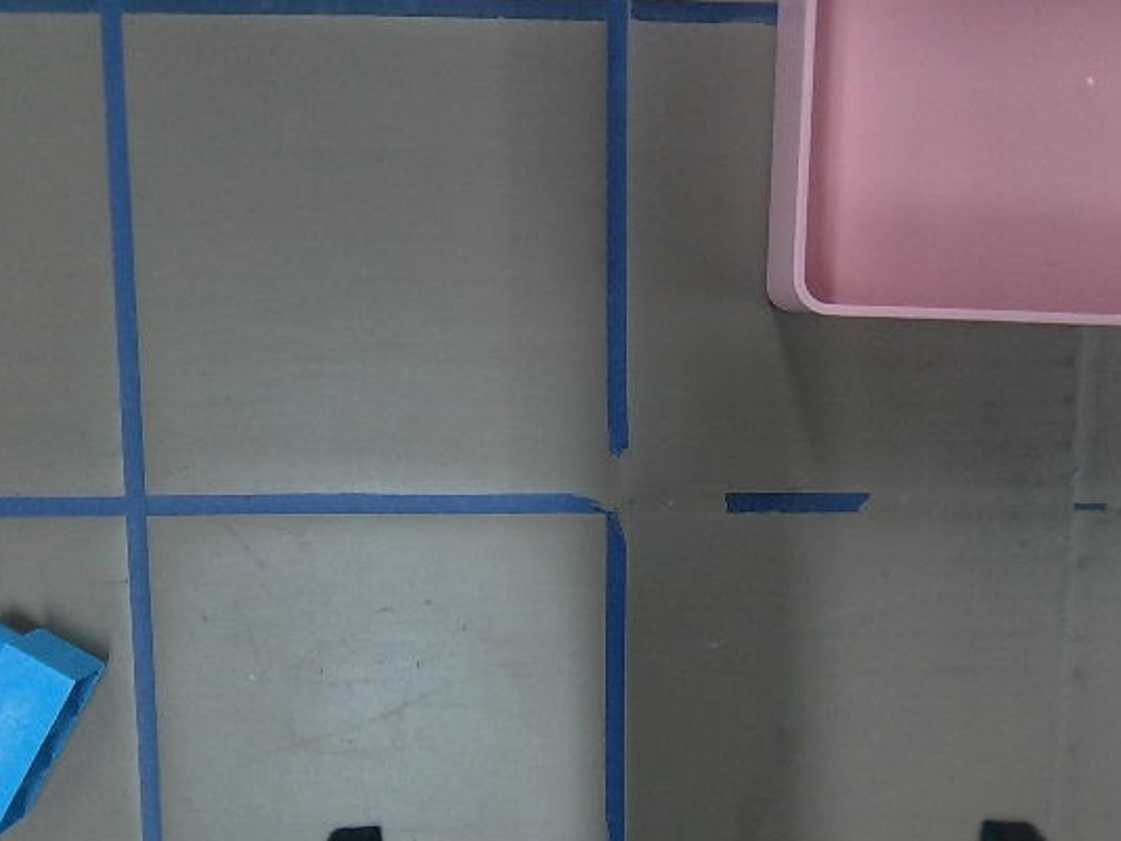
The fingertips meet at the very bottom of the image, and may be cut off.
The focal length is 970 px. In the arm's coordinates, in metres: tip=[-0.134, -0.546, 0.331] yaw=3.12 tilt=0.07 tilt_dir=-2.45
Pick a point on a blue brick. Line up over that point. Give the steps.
Blue brick: at (9, 726)
Where the gripper would land: (608, 552)
Offset right in the picture ≈ -0.291 m
Offset up in the picture ≈ -0.072 m
Picture right, in the arm's axes = (cos(yaw), sin(yaw)) = (cos(3.12), sin(3.12)) = (-1.000, 0.022)
Picture up, in the arm's axes = (-sin(yaw), cos(yaw)) = (-0.022, -1.000)
Move = offset right · picture right + offset up · picture up = -0.291 · (-1.000, 0.022) + (-0.072) · (-0.022, -1.000) = (0.293, 0.066) m
Target = tip + move = (-0.134, -0.546) + (0.293, 0.066) = (0.159, -0.480) m
Distance to move = √(0.293² + 0.066²) = 0.300 m
Lined up before moving (within 0.02 m)? 0.300 ≥ 0.02, so no
